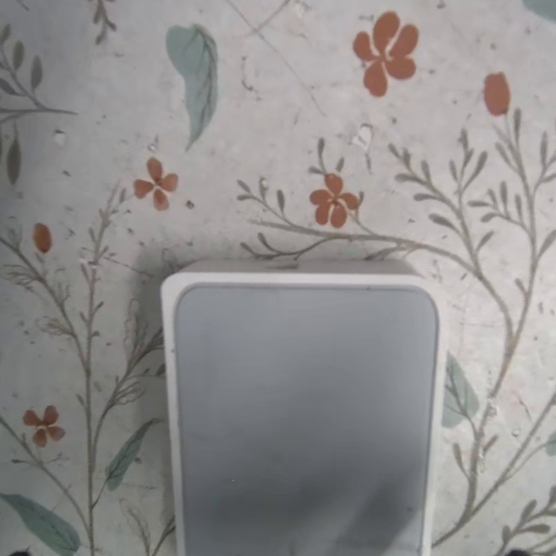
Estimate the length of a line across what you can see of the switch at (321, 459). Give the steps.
True size ~ 6.9 cm
Edges: (170, 459), (436, 459)
Size in the image = 436 - 170 = 266 px
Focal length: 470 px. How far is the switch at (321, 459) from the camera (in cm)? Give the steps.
Distance from the camera = focal length * true size / size in the image = 470 * 6.9 / 266 = 12.2 cm
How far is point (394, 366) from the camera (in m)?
0.11
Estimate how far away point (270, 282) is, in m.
0.11
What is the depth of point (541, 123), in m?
0.12
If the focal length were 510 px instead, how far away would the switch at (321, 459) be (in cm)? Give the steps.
Distance from the camera = focal length * true size / size in the image = 510 * 6.9 / 266 = 13.2 cm
